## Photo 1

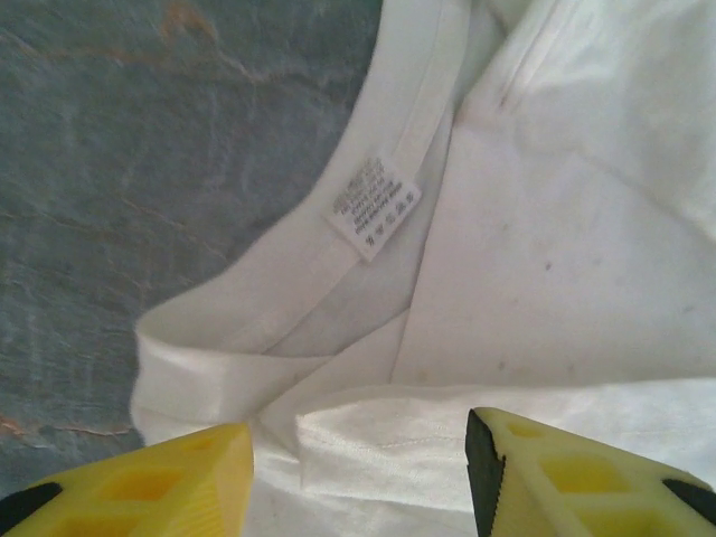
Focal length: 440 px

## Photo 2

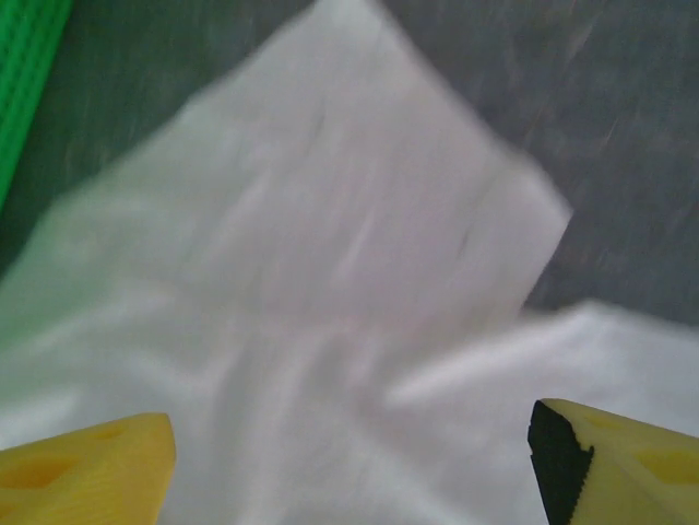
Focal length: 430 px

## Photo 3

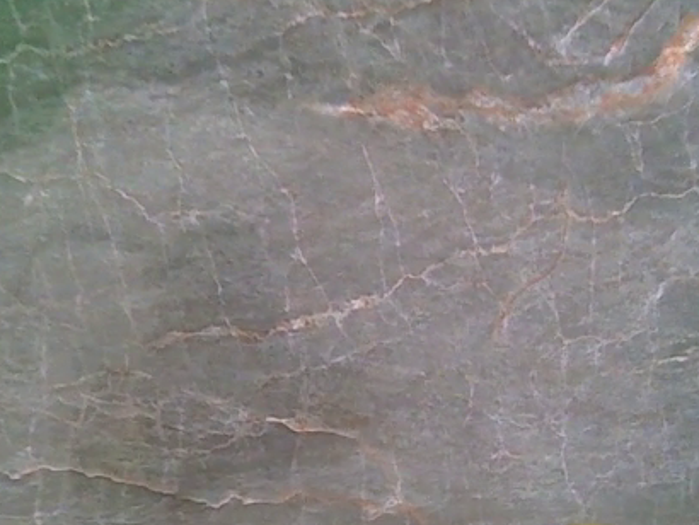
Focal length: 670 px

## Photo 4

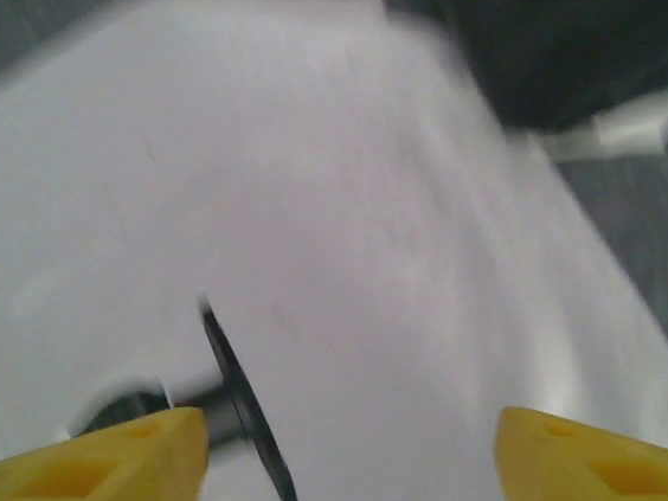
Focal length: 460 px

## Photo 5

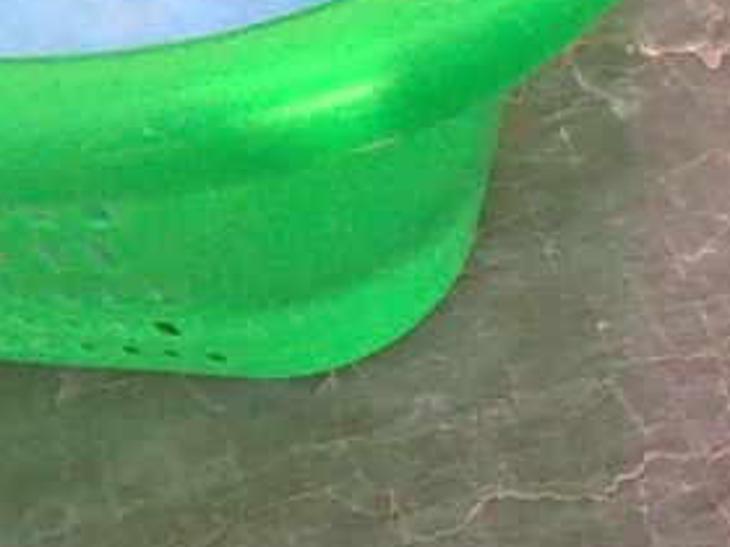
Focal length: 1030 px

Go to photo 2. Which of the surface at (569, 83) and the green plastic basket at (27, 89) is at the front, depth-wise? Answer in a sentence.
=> Pretty sure it's the green plastic basket at (27, 89).
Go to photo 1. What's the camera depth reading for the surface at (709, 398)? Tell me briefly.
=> Close to 139 mm.
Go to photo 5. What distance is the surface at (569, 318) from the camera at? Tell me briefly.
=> 185 mm or so.
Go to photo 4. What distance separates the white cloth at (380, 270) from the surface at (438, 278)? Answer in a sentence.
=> That's roughly 30 mm.
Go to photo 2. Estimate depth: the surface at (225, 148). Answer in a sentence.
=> It's about 219 mm away.
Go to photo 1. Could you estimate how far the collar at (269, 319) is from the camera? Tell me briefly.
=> Approximately 148 mm.
